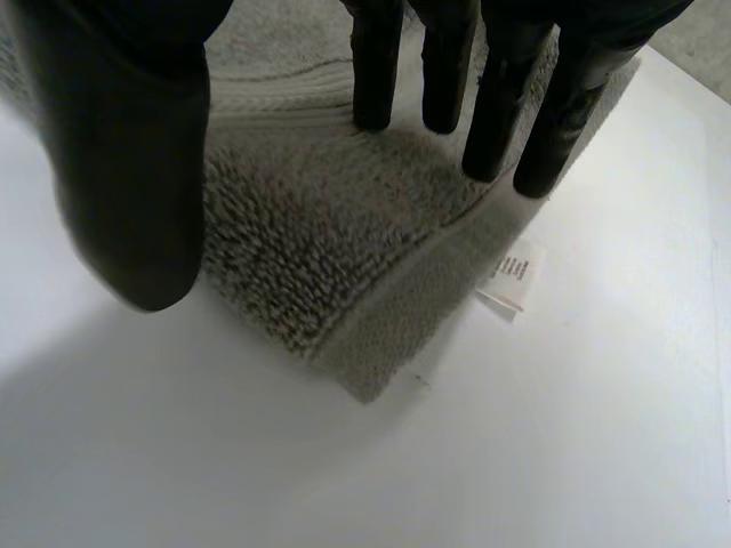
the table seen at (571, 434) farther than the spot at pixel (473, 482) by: 22 millimetres.
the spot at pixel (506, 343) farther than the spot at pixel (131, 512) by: 62 millimetres.
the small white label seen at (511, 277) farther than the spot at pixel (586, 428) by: 26 millimetres.
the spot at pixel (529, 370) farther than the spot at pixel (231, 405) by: 42 millimetres.
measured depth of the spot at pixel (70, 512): 95 millimetres.
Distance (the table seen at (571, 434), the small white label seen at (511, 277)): 61 millimetres.
